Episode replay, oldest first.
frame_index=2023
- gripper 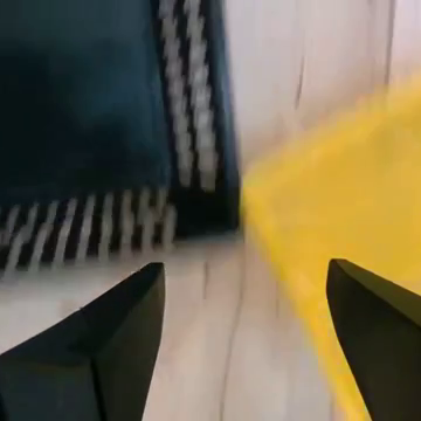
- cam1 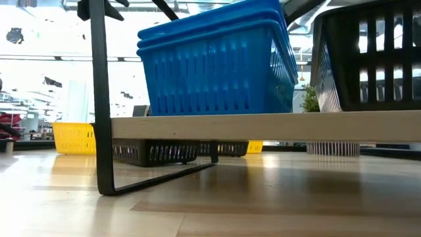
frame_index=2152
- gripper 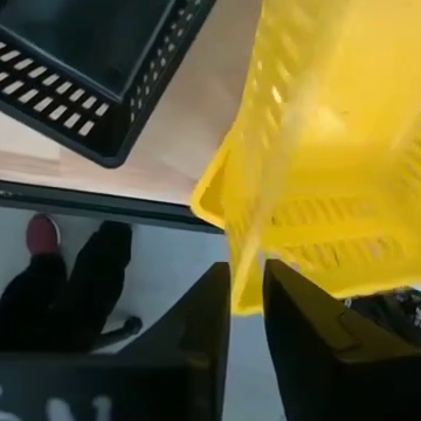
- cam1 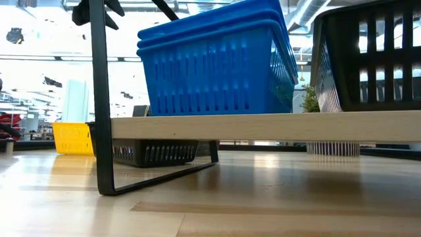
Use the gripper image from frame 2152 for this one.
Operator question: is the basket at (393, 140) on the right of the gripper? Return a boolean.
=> True
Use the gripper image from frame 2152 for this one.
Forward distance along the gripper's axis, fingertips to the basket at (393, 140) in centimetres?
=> The approach-axis offset between the TCP and the basket at (393, 140) is 12.0 cm.
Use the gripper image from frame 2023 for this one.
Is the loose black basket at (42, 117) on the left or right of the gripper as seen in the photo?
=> Relative to the end effector, the loose black basket at (42, 117) falls on the left.
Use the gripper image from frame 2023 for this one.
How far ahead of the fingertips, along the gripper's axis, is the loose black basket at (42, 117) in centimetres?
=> The forward offset of the loose black basket at (42, 117) from the gripper's fingertips along the gripper's axis is 5.6 cm.
